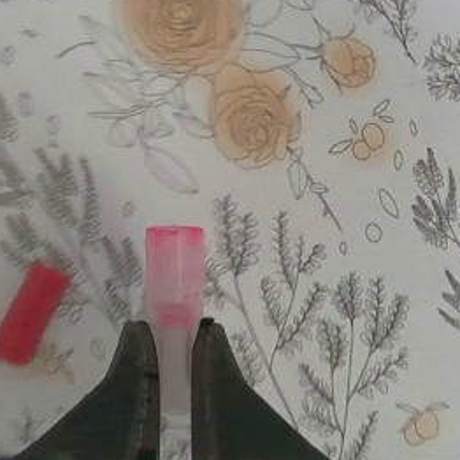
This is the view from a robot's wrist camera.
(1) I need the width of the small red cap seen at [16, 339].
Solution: 1.3 centimetres wide.
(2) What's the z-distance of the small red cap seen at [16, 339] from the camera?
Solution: The camera is 20.5 centimetres from the small red cap seen at [16, 339].
